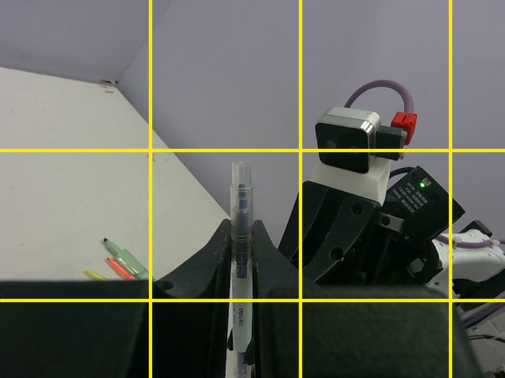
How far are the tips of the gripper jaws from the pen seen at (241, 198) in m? 0.029m.
